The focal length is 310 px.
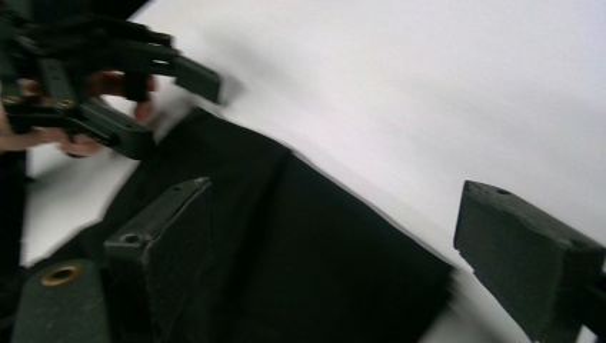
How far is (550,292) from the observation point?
6.1 centimetres

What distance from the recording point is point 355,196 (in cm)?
15.2

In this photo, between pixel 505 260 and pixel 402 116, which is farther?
pixel 402 116

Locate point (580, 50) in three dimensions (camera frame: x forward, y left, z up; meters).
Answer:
(0.141, -0.127, 0.055)

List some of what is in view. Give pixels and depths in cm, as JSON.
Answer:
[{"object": "cloth", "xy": [322, 243], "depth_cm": 14.6}]

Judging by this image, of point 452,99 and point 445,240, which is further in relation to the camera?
point 452,99

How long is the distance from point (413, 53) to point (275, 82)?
10.4 centimetres

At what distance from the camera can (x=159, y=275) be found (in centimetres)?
6.5

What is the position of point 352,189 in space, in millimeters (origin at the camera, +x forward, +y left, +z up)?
(159, -25, -9)

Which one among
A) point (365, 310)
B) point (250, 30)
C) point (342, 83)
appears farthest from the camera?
point (250, 30)

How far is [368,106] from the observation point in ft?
0.601

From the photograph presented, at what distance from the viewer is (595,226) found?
0.348 feet

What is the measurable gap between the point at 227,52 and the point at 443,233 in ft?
0.860

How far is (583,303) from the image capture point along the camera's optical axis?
0.060 metres

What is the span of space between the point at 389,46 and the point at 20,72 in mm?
231

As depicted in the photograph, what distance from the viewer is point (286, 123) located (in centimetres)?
20.9

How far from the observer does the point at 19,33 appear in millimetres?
192

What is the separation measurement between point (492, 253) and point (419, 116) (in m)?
0.100
